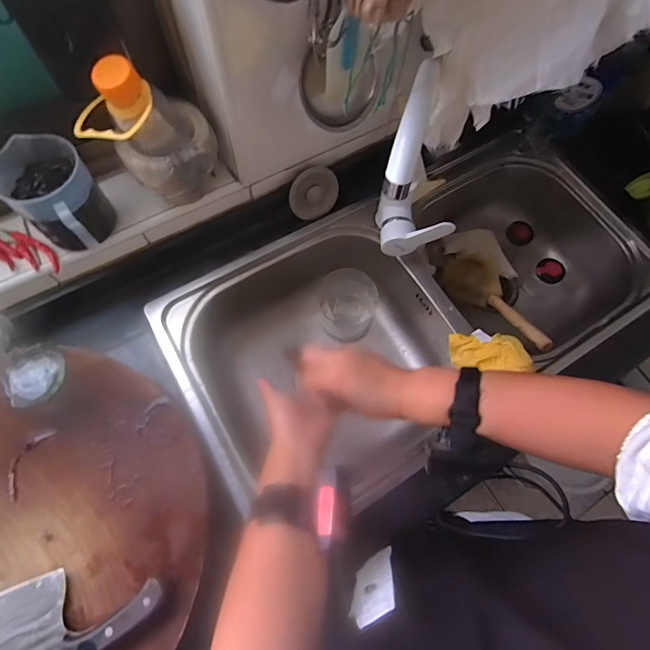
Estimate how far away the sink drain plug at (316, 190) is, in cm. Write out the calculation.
Edges: (314, 166), (314, 220)
True span ≈ 8.6 cm
Span in the image = 220 − 166 = 54 px
Focal length ≈ 420 px
Depth = focal length × true span / span in the image = 420 × 8.6 / 54 = 66.9 cm
